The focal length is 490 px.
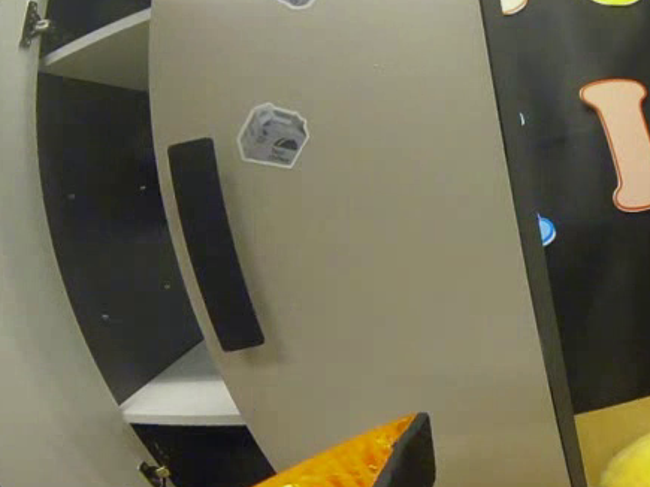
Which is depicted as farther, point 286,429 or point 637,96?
point 637,96

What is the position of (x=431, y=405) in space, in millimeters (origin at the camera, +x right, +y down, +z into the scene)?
(71, 140, 339)

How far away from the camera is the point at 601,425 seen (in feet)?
2.227

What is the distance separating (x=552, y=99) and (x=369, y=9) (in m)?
0.635

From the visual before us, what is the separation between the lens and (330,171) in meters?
0.314

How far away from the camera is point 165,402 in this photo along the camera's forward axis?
0.555 metres

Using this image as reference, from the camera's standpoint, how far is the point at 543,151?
2.535ft

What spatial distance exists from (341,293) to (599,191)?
665 mm

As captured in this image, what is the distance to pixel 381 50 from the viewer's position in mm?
304

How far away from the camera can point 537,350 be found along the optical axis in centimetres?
33.9

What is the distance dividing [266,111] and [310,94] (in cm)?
3.1

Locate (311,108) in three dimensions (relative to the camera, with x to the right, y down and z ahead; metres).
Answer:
(-0.014, -0.099, 0.308)

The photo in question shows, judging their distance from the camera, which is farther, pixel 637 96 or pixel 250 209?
pixel 637 96

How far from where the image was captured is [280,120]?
308mm

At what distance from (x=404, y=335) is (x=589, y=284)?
1.936 feet

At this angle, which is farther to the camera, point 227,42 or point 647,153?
point 647,153

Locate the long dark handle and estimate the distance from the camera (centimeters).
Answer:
(211, 247), 30.8 centimeters

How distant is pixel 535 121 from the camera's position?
0.779 m
